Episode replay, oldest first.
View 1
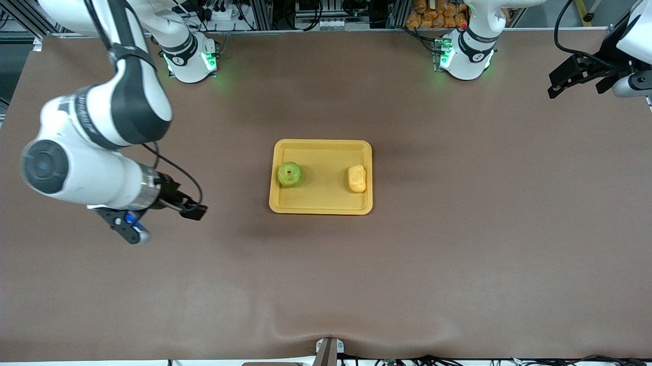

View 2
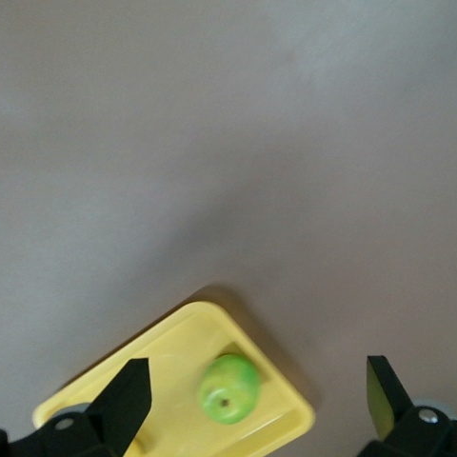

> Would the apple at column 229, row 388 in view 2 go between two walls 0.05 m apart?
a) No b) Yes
a)
